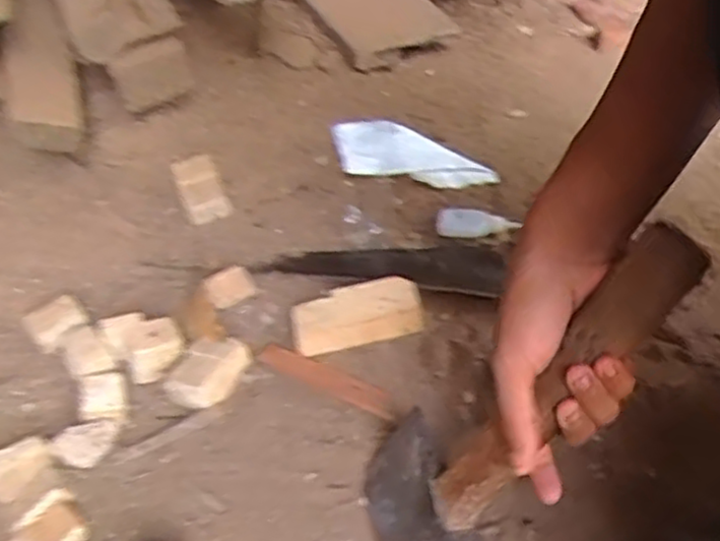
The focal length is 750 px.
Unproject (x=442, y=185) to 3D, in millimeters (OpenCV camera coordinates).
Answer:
(90, -92, 804)

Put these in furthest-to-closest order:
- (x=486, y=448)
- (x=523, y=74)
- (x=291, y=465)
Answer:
(x=523, y=74) > (x=291, y=465) > (x=486, y=448)

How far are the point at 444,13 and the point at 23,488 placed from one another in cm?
75.0

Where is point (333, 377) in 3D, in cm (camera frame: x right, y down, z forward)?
(-2.0, 8.6, 61.5)

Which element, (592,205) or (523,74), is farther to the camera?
(523,74)

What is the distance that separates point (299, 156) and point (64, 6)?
0.372 meters

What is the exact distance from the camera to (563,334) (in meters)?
0.391

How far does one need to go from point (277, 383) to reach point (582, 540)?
260 millimetres

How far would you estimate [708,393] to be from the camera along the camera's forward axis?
1.803 ft

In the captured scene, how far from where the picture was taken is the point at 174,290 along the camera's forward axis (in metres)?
0.705

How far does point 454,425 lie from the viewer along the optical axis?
0.566 m

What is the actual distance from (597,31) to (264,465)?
804 mm

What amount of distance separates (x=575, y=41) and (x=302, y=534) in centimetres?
80.2

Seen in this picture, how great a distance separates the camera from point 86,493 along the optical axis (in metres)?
0.548

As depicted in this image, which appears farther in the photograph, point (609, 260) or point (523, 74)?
point (523, 74)

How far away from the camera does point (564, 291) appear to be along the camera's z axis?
1.285ft

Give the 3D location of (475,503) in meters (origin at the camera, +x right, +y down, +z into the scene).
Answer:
(0.067, 0.133, 0.433)

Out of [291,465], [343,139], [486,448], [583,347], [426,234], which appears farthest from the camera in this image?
[343,139]

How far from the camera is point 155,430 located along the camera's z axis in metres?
0.590

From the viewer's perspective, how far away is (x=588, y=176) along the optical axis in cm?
39.2

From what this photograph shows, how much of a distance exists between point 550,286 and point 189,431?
31.8 centimetres

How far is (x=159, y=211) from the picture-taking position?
0.761 metres

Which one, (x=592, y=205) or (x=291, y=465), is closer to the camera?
(x=592, y=205)
